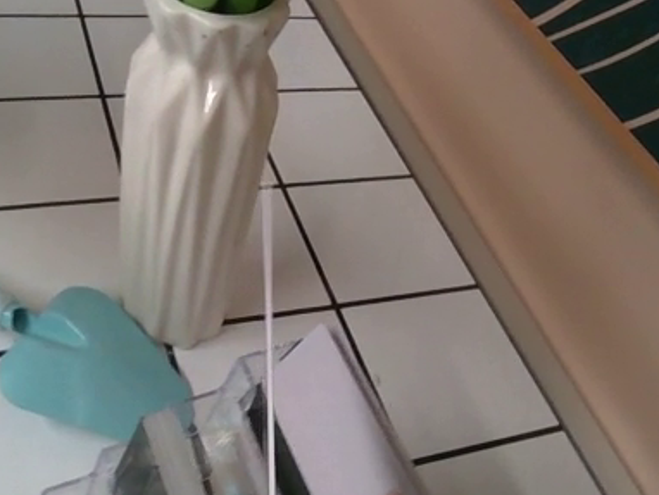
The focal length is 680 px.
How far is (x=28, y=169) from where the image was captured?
1.316ft

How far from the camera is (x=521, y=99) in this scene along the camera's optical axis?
17.91 inches

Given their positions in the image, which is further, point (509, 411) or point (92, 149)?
point (92, 149)

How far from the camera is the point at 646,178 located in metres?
0.375

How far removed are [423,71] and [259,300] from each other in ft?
0.849

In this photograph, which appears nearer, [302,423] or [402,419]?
[302,423]

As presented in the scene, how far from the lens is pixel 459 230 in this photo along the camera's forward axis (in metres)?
0.472

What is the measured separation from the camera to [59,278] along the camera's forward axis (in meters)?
0.354

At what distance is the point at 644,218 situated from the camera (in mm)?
375

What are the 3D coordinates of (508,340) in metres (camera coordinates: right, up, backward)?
(0.105, -0.056, -0.411)

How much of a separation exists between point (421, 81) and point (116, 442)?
0.371 metres

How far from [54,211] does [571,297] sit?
12.17 inches

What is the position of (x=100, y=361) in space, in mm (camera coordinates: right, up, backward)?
(-105, -52, -301)

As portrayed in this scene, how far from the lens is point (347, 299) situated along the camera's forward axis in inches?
15.72

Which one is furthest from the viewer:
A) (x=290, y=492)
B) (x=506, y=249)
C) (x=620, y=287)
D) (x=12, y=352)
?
(x=506, y=249)

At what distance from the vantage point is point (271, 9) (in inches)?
9.07

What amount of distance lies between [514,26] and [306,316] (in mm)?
233

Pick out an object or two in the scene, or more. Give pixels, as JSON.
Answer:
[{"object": "whitish credit card", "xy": [271, 368]}, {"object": "clear compartment box", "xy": [176, 480]}]
